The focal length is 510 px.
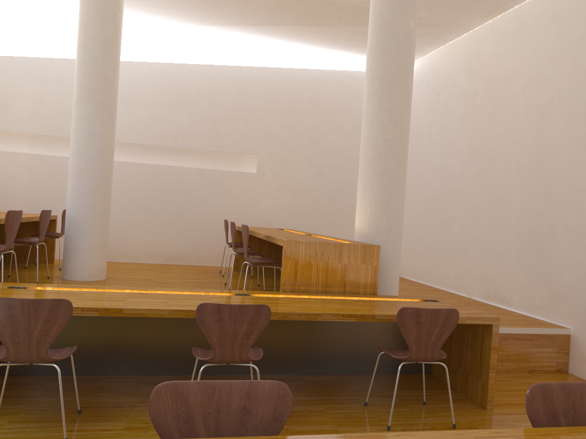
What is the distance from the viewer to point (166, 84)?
7.06 m

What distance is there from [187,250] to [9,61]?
3.38 m

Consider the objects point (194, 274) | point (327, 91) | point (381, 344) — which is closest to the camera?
point (381, 344)

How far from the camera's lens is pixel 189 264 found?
23.6 ft

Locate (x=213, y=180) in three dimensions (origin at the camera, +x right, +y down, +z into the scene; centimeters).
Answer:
(-113, -56, 723)

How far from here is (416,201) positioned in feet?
23.8

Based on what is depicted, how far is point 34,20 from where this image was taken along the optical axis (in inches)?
267

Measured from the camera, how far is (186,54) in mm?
7232

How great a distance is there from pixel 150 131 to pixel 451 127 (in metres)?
4.03

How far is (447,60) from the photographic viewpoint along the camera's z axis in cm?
665

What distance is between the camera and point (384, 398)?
3.37 metres

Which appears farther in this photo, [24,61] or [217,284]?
[24,61]

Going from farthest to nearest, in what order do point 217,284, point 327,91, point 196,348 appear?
point 327,91
point 217,284
point 196,348

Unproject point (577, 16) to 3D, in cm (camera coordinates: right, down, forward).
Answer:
(250, -178, 447)

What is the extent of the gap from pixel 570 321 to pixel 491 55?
10.00 feet

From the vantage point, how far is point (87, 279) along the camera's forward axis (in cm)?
510

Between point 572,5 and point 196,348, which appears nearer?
point 196,348

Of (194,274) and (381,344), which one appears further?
(194,274)

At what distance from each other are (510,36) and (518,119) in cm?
94

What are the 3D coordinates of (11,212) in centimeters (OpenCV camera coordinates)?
(-211, -5, 380)

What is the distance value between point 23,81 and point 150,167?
6.38ft

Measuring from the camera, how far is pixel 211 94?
7.20m

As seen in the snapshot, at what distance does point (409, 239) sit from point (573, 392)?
5834 mm
